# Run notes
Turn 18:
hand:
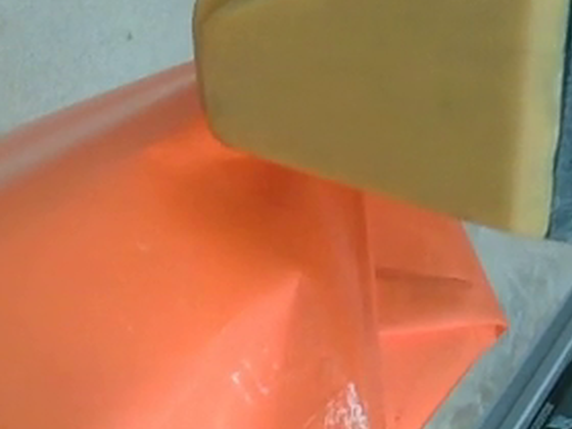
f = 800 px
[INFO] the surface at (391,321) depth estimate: 12.3 centimeters
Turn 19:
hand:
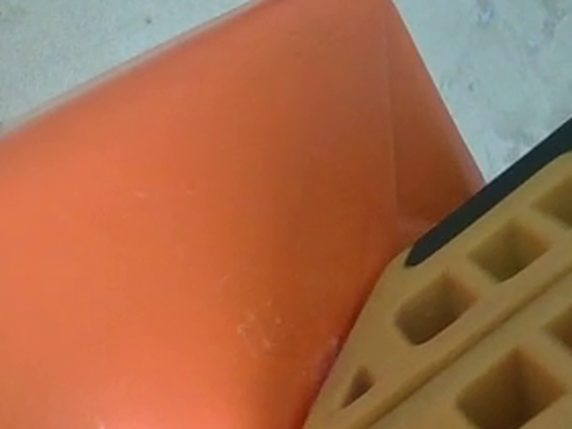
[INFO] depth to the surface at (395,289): 11.6 centimeters
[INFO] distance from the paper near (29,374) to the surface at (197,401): 2.3 centimeters
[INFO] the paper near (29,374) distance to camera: 8.2 centimeters
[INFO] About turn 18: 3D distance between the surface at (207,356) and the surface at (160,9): 23.6 centimeters
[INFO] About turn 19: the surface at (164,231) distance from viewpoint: 9.9 centimeters
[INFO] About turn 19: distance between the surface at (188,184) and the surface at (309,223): 2.1 centimeters
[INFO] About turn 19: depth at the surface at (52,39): 26.5 centimeters
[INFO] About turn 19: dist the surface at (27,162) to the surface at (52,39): 18.7 centimeters
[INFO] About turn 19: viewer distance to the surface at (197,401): 9.6 centimeters
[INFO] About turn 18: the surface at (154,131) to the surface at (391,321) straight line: 4.6 centimeters
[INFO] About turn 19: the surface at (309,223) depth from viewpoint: 11.6 centimeters
